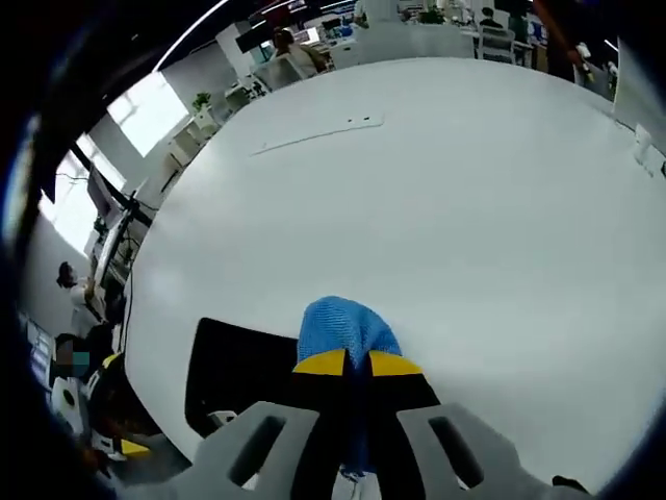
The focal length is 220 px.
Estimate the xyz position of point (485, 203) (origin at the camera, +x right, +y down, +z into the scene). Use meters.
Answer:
(0.153, -0.053, 0.197)

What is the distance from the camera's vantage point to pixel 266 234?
0.880ft

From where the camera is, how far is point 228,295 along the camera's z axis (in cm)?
23.9

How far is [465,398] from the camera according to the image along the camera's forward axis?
0.12 m

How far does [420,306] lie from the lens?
16.9cm

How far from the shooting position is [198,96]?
2.53m

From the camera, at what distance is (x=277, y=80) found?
4.848 feet

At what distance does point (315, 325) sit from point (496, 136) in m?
0.36

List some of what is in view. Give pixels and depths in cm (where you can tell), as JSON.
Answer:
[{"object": "cloth", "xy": [342, 329], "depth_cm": 10.6}, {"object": "mirror", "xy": [241, 370]}]

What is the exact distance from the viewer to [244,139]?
0.51 m

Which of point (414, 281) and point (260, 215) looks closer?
point (414, 281)

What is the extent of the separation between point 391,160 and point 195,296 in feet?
1.10

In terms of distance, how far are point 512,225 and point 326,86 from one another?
2.211ft

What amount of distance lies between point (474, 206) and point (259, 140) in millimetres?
485

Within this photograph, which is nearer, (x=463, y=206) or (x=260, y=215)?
(x=463, y=206)

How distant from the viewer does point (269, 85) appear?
152.9cm

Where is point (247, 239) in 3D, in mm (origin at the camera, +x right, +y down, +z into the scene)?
(-132, -19, 278)

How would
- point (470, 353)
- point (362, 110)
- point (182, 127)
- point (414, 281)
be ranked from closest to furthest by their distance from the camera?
point (470, 353) → point (414, 281) → point (362, 110) → point (182, 127)
